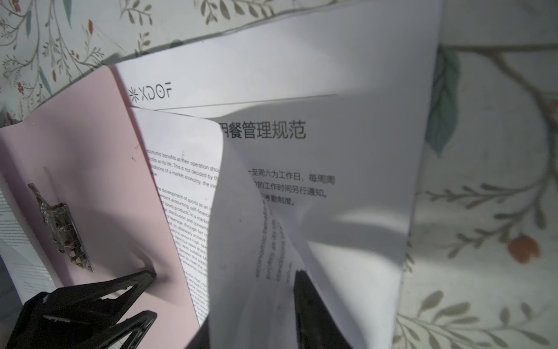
To aim the arm at the pale pink folder, jog it 20 centimetres left and 1 centimetre up.
The axial distance from the jaws to the metal clip is 14 centimetres.
The distance between the lens and the pale pink folder is 20 centimetres.
